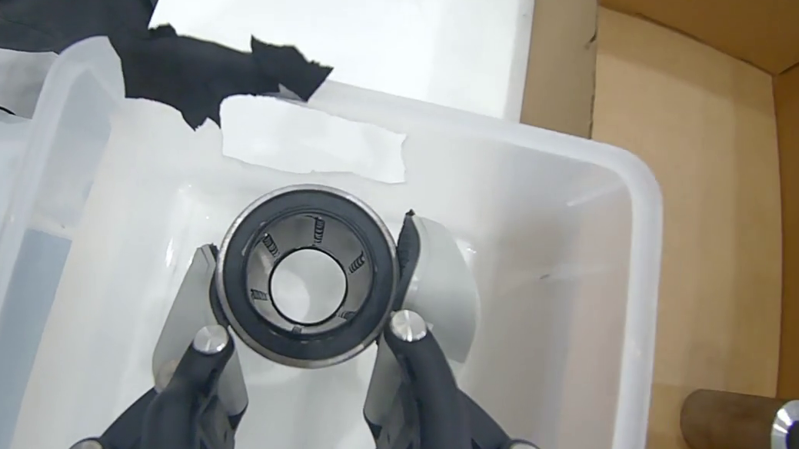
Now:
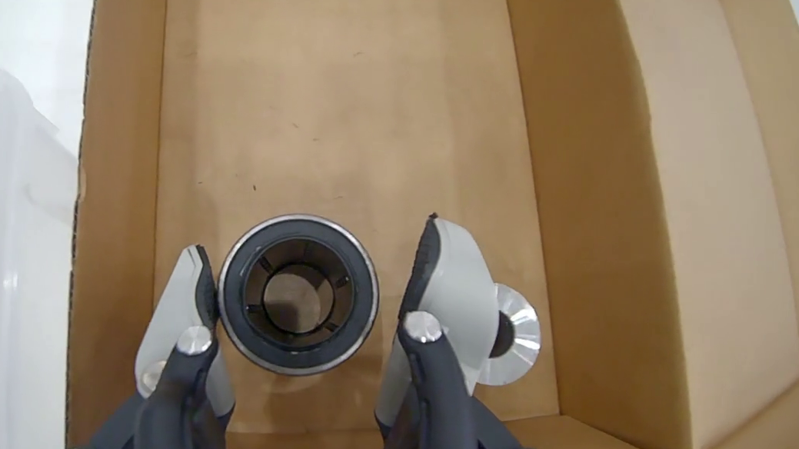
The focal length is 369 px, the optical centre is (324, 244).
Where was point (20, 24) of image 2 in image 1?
[393, 44]
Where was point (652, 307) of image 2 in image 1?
out of view
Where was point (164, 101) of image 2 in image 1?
hidden
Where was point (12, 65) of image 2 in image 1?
[383, 81]
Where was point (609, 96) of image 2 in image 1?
out of view
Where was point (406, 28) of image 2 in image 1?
[712, 155]
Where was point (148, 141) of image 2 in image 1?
hidden
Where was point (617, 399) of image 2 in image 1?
out of view
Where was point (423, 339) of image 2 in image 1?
on the gripper
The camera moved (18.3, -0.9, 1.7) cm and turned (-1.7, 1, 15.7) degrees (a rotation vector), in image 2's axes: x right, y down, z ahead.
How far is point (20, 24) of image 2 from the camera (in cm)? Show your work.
In image 1: (393, 44)
Lens distortion: too large to triangulate
Depth ≈ 20.7 cm
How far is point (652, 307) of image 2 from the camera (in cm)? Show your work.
In image 1: out of view, so can't triangulate
Depth ≈ 13.4 cm
